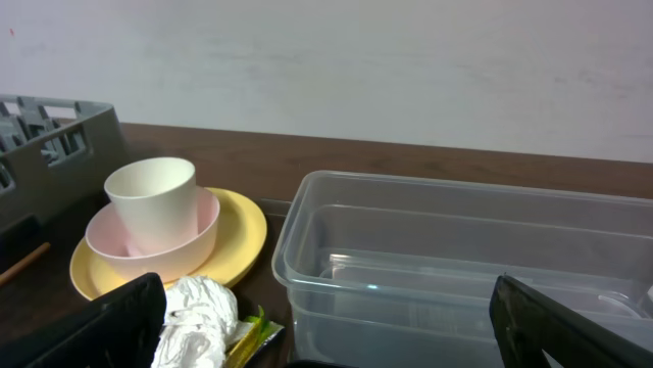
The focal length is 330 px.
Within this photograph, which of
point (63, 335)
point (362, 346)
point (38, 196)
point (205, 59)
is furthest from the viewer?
point (205, 59)

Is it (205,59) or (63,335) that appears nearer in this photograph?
(63,335)

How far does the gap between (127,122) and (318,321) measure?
2.113ft

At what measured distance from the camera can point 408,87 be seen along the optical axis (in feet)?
1.812

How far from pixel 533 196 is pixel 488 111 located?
32.0cm

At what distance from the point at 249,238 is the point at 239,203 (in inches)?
2.52

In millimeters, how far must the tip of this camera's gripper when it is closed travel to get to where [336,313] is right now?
112

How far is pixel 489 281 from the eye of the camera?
318 millimetres

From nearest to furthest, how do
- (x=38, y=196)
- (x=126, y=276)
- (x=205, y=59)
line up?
(x=126, y=276), (x=38, y=196), (x=205, y=59)

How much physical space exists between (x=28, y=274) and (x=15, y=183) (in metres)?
0.095

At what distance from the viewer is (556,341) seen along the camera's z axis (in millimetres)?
64

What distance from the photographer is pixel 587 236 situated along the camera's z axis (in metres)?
0.290

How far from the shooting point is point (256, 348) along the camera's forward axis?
232 mm

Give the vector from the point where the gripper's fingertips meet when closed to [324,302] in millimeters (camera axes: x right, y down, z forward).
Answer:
(1, 35, 98)

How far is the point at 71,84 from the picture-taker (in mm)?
645

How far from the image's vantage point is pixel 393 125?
1.927 ft

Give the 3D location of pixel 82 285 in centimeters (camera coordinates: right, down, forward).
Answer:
(-20.7, 8.8, 28.1)

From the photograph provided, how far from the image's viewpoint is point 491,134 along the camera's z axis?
0.569m

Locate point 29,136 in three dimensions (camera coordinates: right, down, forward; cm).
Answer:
(-43.7, -6.8, 48.6)

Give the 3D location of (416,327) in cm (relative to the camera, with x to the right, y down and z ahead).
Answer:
(5.5, 8.6, 19.6)

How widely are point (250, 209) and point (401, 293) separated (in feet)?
0.808

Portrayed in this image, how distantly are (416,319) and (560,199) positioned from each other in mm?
176

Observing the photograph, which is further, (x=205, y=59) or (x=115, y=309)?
(x=205, y=59)

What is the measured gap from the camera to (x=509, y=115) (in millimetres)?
548

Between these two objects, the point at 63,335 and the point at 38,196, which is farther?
the point at 38,196

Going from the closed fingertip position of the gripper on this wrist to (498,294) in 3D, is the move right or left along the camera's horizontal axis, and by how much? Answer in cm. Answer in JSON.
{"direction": "right", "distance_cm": 4.6}

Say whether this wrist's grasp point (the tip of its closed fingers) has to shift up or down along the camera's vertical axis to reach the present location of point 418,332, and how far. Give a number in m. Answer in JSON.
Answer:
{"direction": "down", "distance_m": 0.056}
